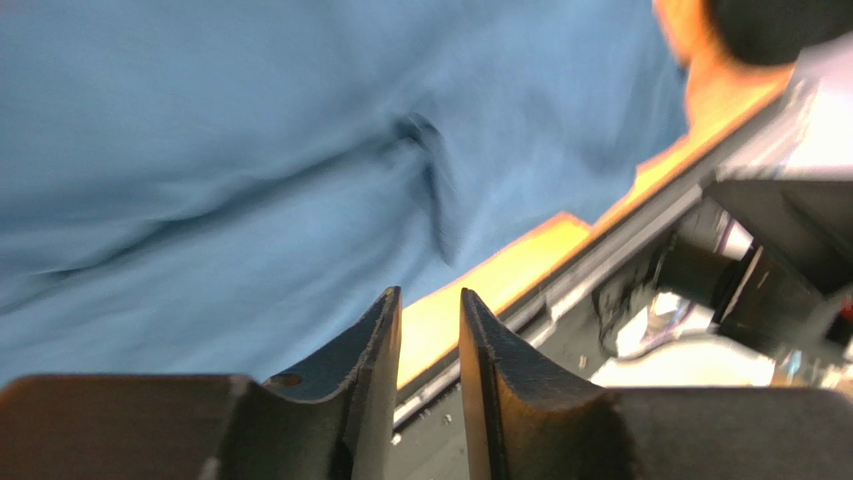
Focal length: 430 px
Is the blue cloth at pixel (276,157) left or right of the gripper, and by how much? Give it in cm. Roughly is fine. Probably 7 cm left.
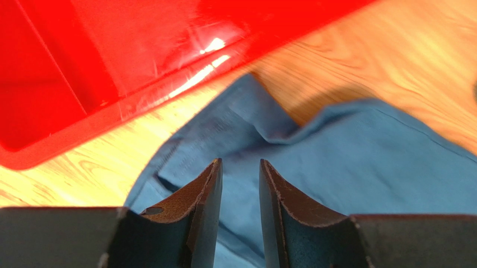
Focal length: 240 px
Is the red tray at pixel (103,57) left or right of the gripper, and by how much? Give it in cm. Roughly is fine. Probably 12 cm left.
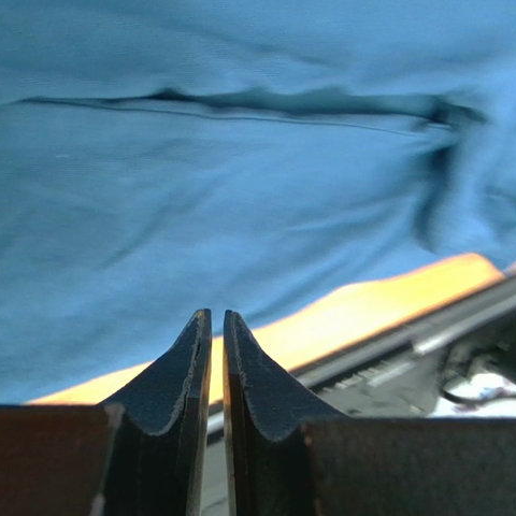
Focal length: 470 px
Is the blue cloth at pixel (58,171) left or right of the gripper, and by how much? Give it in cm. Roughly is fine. Probably 5 cm left.
